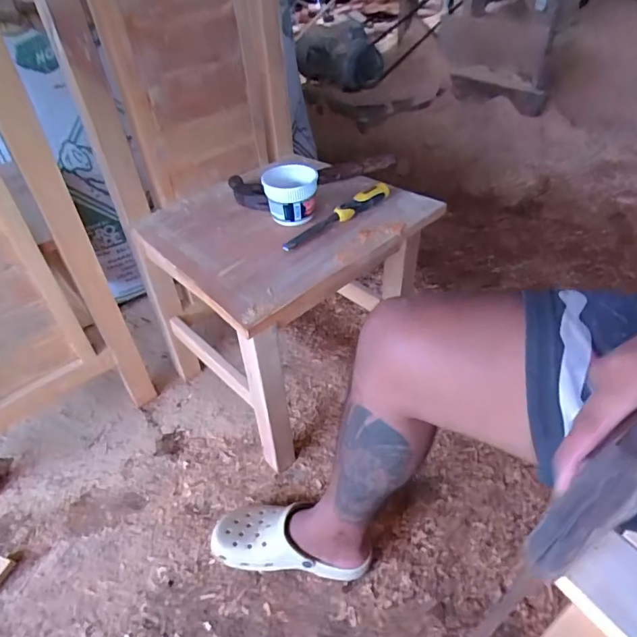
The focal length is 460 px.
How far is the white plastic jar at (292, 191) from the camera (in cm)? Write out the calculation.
Endpoints: (289, 163), (289, 226)
Actual size ≈ 10.9 cm
Size in the image = 226 - 163 = 63 px
Distance from the camera = focal length * actual size / size in the image = 460 * 10.9 / 63 = 79.6 cm
